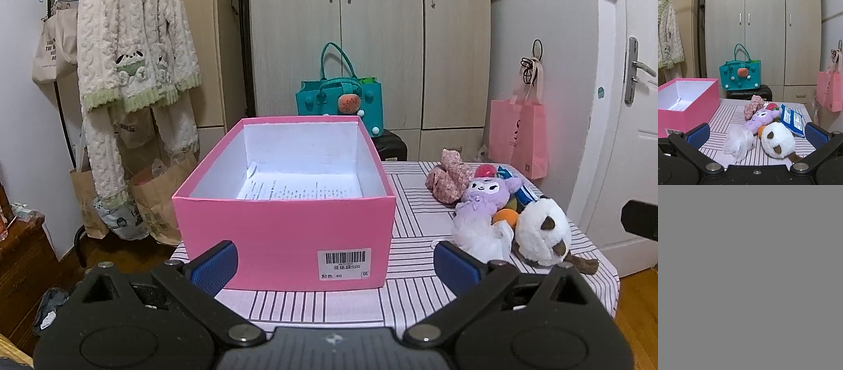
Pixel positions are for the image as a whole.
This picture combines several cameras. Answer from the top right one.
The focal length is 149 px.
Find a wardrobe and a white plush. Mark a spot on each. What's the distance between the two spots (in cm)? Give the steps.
Wardrobe: pixel (763, 28), depth ≈ 118.2 cm
White plush: pixel (778, 141), depth ≈ 29.9 cm
Difference in the image plane ≈ 63.2 cm
Depth difference = 118.2 - 29.9 = 88.3 cm
Total distance = √(difference in the image plane² + depth difference²) = √(63.2² + 88.3²) = 108.6 cm
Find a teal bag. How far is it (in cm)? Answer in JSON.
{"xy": [740, 76], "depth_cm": 109.3}
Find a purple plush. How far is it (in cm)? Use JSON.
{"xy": [764, 119], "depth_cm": 41.0}
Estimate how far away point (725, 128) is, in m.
0.44
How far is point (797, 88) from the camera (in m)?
1.37
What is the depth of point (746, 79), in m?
1.12
